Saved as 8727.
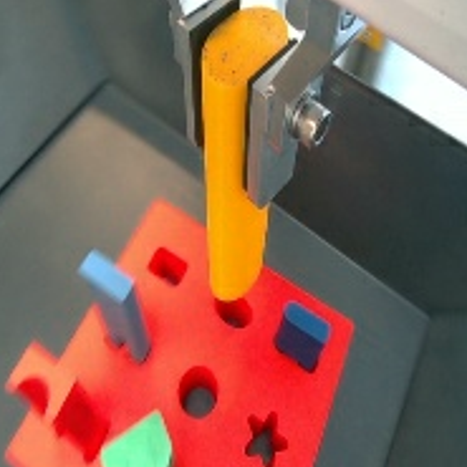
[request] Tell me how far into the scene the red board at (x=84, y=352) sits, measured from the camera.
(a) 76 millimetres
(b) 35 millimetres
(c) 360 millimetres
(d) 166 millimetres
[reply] c
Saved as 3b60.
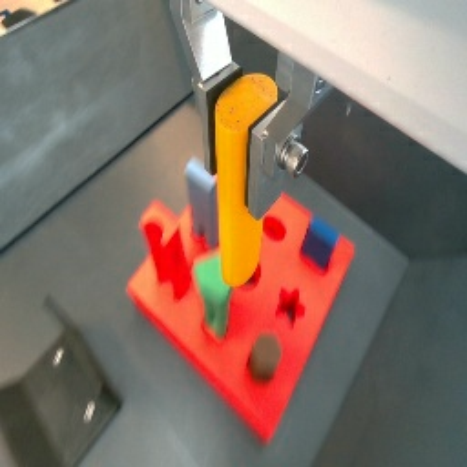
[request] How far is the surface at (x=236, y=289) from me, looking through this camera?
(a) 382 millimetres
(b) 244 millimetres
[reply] a
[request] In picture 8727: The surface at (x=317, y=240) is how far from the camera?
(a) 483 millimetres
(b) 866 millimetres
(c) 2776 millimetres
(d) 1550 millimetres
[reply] a
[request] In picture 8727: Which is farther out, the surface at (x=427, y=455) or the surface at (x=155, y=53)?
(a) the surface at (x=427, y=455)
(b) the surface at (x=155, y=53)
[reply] b
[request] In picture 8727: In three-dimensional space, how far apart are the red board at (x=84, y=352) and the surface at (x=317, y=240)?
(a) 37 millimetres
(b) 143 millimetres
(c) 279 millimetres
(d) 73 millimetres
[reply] c
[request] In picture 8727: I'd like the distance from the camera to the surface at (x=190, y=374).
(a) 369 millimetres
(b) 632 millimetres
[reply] a
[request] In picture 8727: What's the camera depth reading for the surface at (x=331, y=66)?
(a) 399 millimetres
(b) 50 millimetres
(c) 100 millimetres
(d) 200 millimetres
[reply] a
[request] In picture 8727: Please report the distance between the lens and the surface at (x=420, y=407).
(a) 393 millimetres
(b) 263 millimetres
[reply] a
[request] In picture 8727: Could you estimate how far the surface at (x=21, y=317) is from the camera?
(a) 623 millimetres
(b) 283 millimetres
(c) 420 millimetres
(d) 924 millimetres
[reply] c
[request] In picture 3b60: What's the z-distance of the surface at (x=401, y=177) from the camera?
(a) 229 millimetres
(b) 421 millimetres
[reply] b
